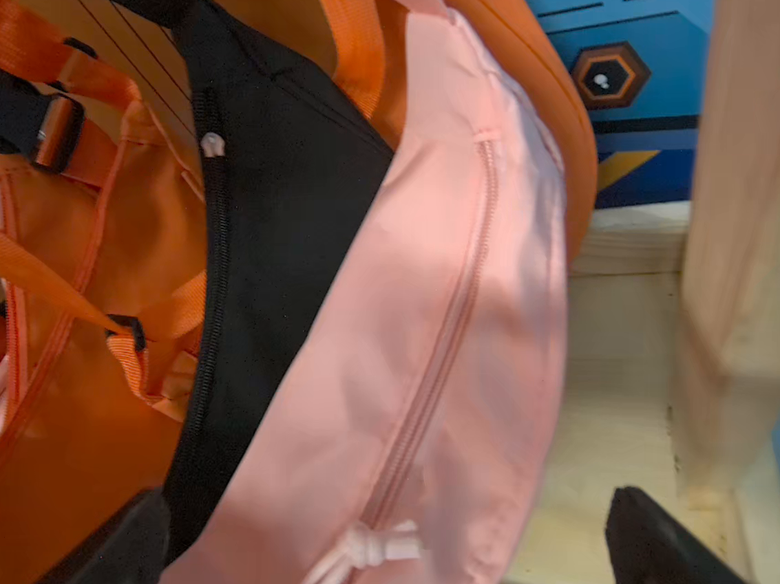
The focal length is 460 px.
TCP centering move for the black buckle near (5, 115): Left: 8 inches, up: 2 inches
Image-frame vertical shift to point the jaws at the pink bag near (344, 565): Down
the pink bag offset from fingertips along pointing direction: 1 inch
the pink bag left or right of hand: Left
